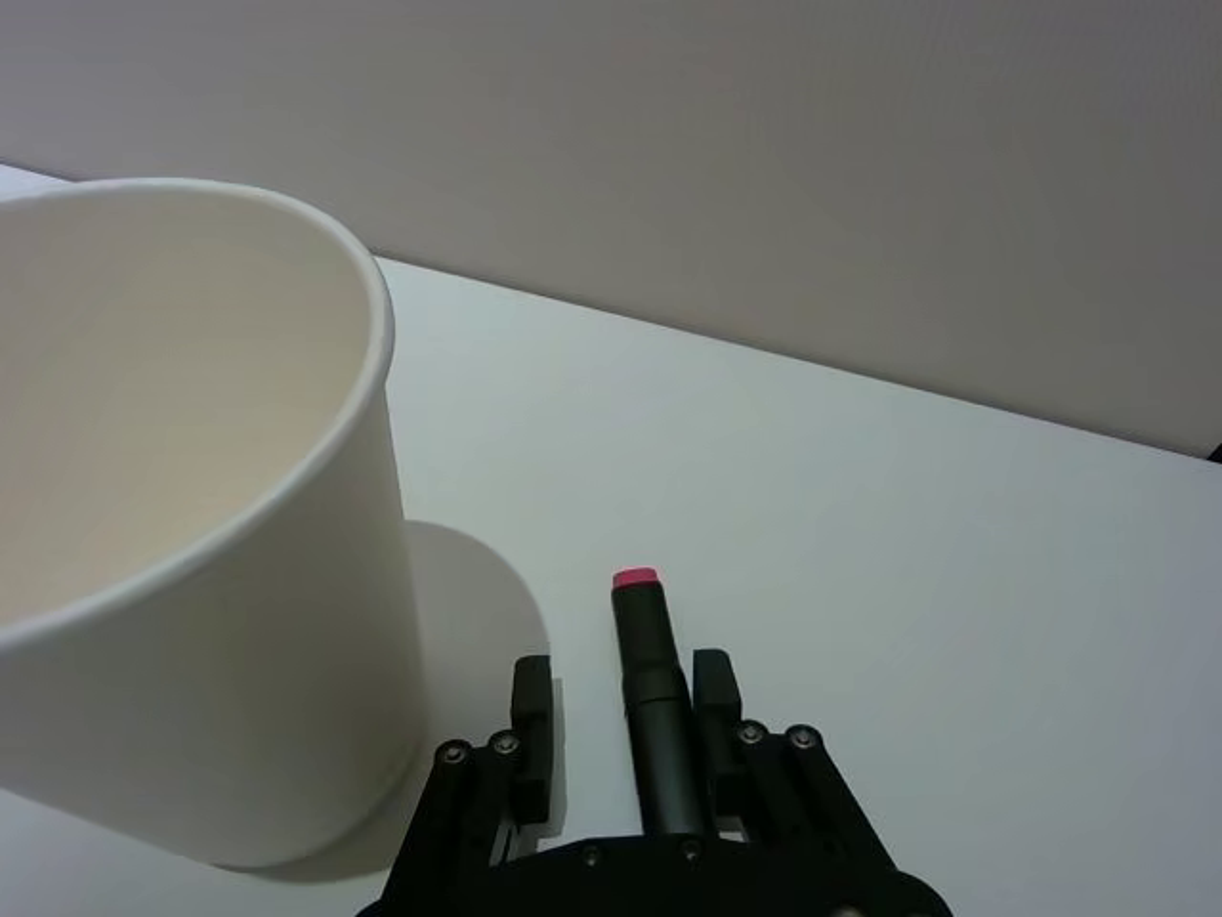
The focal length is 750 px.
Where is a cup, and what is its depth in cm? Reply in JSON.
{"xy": [210, 663], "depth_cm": 9.0}
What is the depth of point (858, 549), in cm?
22.3
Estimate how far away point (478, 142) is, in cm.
26.6
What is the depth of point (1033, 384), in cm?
25.2
